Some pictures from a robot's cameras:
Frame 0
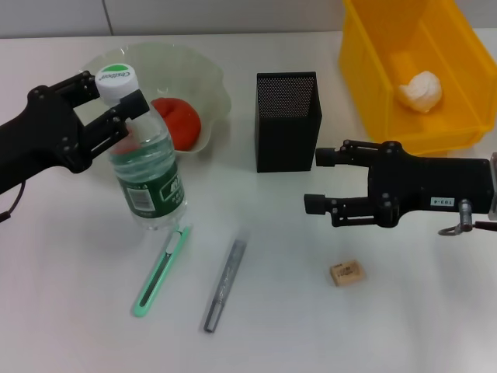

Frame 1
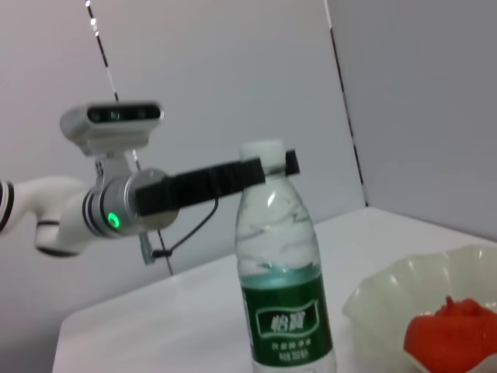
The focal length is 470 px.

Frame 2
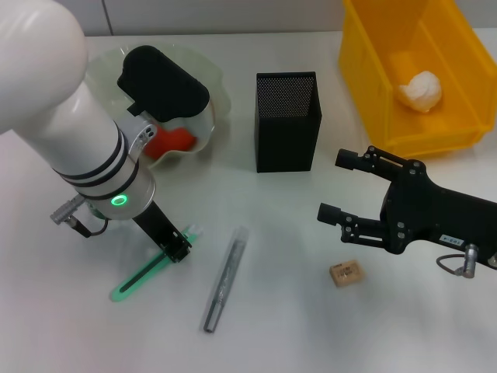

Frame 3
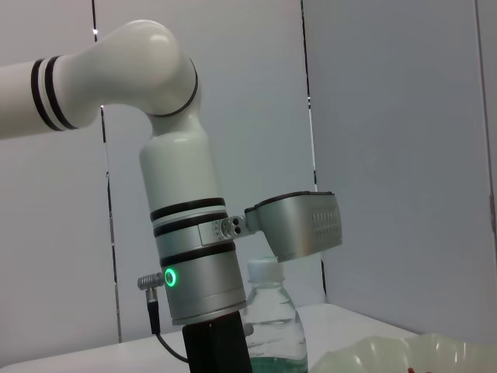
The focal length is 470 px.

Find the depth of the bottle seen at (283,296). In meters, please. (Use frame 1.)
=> 0.315 meters
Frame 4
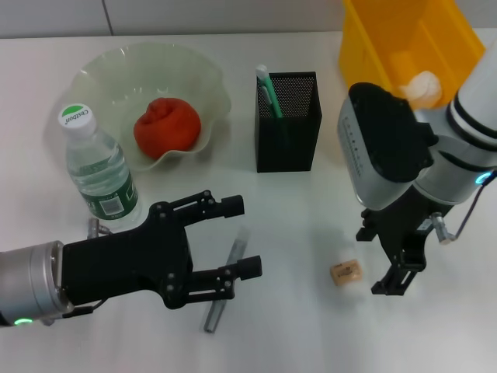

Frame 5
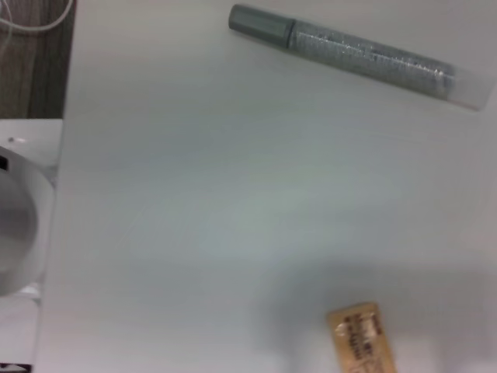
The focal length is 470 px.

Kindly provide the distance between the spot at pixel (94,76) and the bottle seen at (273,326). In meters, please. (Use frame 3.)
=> 0.246 meters
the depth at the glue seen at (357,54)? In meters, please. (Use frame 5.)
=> 0.226 meters
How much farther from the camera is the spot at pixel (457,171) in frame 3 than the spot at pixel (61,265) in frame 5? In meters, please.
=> 0.425 meters
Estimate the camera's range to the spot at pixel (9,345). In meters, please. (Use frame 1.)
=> 0.783 meters
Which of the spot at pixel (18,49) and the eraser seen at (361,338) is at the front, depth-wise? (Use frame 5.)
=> the eraser seen at (361,338)
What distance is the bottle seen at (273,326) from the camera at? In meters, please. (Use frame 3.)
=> 0.406 meters
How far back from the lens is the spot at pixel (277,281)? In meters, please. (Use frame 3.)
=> 0.414 meters
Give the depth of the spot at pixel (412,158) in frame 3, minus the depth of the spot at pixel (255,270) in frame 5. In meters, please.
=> 0.506 meters
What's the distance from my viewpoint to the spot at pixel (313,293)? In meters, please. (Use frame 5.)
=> 0.215 meters
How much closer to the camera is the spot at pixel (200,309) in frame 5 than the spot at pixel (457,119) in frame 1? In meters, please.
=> 0.440 meters
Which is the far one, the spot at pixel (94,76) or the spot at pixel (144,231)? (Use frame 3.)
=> the spot at pixel (144,231)
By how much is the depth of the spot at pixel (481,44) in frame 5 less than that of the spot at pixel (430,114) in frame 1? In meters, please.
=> 0.472 meters
